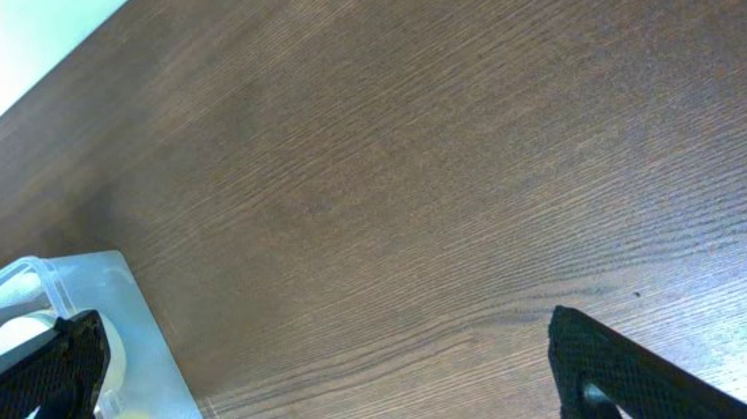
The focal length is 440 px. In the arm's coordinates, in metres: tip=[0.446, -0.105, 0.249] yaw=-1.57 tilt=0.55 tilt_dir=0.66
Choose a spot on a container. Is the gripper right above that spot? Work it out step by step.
Container: pixel (61, 285)
Where the gripper would land: (436, 219)
Error right in the image: about -0.290 m
Error up in the image: about -0.060 m
Image right, in the arm's axes = (cos(yaw), sin(yaw)) = (cos(-1.57), sin(-1.57)) = (0.001, -1.000)
Image up, in the arm's axes = (-sin(yaw), cos(yaw)) = (1.000, 0.001)
Move = error right * image right + error up * image up = -0.290 * (0.001, -1.000) + (-0.060) * (1.000, 0.001) = (-0.060, 0.290) m
Goal = tip + move = (0.446, -0.105) + (-0.060, 0.290) = (0.386, 0.185) m
Length of the move = sqrt((-0.060)^2 + 0.290^2) = 0.296 m
Lined up (within 0.02 m)? 0.296 >= 0.02, so no
